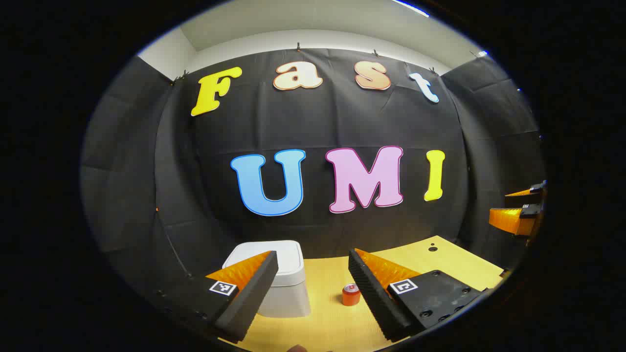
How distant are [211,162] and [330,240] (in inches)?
28.55

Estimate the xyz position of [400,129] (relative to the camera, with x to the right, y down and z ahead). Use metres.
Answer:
(0.406, -0.268, 0.613)

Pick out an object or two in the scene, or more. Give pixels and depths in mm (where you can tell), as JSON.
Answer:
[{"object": "white desktop bin", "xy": [286, 264], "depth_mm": 343}, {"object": "wooden table", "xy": [455, 266]}, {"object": "small orange-red pop can", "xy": [350, 295], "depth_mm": 349}]

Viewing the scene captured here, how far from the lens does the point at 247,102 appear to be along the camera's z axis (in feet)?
1.970

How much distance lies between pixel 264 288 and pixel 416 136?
829 mm

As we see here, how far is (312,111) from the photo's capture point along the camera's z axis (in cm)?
61.8

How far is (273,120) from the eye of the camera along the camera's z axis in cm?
61.7

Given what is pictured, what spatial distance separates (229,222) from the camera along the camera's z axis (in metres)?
0.698

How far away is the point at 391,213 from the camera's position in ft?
2.226

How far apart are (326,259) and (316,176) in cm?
51.5

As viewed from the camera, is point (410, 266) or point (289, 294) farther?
point (410, 266)

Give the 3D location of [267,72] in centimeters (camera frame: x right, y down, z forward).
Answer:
(-23.4, -63.2, 59.5)

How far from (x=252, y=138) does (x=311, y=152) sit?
267 mm

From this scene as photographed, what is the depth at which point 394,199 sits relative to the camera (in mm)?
664

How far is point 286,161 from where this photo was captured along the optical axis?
2.105 ft

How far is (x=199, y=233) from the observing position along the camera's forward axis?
652 mm

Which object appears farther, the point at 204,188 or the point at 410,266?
the point at 204,188
